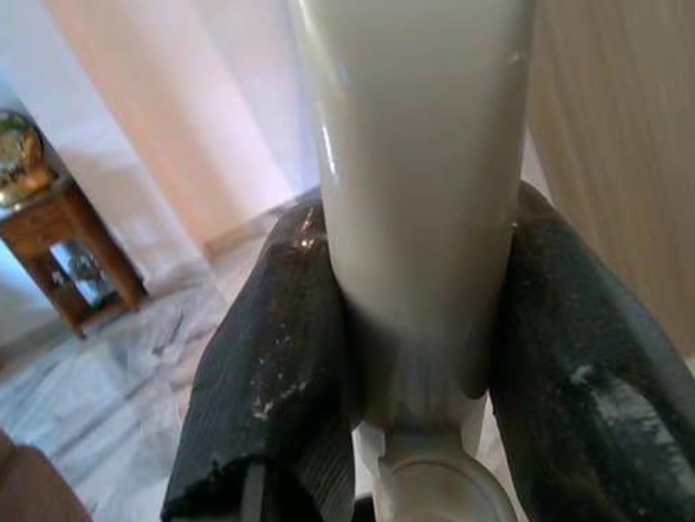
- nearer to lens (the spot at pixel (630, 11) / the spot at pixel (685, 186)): the spot at pixel (630, 11)
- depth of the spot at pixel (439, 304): 6.5 centimeters
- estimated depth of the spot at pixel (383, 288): 6.5 centimeters
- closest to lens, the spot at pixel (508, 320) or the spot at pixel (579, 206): the spot at pixel (508, 320)
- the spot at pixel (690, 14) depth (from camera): 88.4 centimeters
